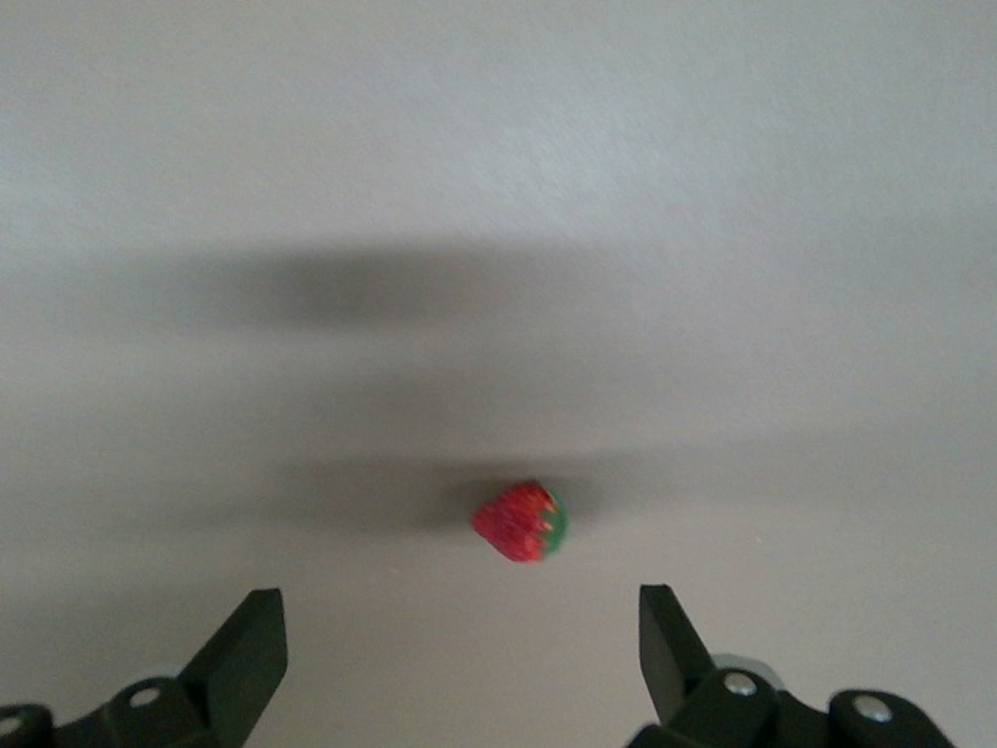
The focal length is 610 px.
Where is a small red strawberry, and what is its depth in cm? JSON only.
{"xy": [524, 521], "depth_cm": 25.1}
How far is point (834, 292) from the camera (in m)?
0.244
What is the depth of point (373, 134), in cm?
22.5
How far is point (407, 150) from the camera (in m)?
0.226
